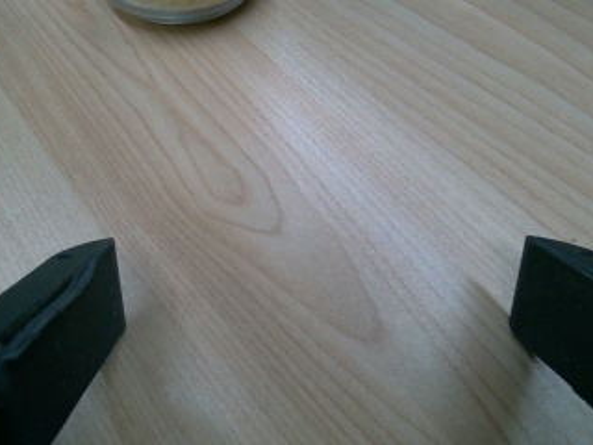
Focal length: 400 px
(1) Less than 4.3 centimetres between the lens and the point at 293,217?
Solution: Nope
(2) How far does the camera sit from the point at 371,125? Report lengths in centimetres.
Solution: 8.3 centimetres
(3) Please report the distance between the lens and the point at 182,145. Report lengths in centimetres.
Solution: 7.8 centimetres
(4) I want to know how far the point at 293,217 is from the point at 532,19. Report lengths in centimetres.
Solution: 8.0 centimetres
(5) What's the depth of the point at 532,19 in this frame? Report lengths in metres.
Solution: 0.100 metres
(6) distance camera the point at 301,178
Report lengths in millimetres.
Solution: 76 millimetres
